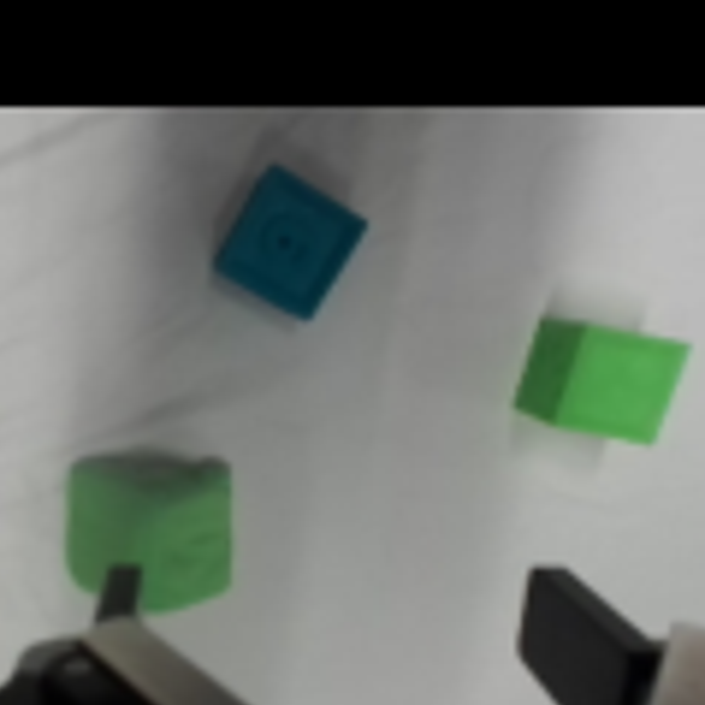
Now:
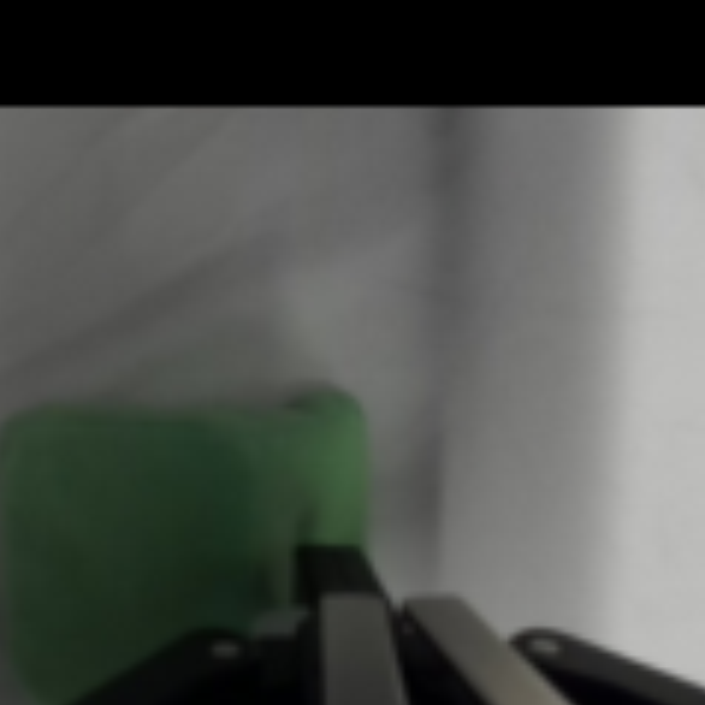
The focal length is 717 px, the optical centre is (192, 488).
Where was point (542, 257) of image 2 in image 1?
[331, 411]
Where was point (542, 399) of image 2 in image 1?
[325, 477]
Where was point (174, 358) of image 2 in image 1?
[147, 443]
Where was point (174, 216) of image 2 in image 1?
[153, 383]
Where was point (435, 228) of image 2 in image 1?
[277, 394]
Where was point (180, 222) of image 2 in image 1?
[155, 386]
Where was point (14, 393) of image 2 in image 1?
[77, 452]
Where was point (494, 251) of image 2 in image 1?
[306, 407]
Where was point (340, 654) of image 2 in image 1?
[150, 585]
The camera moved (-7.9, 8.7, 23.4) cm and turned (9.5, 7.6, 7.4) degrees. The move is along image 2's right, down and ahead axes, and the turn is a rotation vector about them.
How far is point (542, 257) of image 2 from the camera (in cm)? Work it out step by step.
In image 1: (331, 411)
Lens distortion: small
With the camera's turn undone = (331, 411) rotated by (-9.5, -7.6, -7.4) degrees = (231, 520)
Shift in x = 231 - 542 = -311 px
Pixels from centre = 231 - 192 = 39 px
Depth = (focal length * move right - pixels from centre * move ahead) / shift = (717 * (-7.9) - 39 * 23.4) / (-311) = (-5664.3 - 912.6) / (-311) = -6576.9 / (-311) = 21.1 cm
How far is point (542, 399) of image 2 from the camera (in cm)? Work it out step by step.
In image 1: (325, 477)
Lens distortion: small
With the camera's turn undone = (325, 477) rotated by (-9.5, -7.6, -7.4) degrees = (234, 585)
Shift in x = 234 - 542 = -308 px
Pixels from centre = 234 - 192 = 42 px
Depth = (focal length * move right - pixels from centre * move ahead) / shift = (717 * (-7.9) - 42 * 23.4) / (-308) = (-5664.3 - 982.8) / (-308) = -6647.1 / (-308) = 21.6 cm
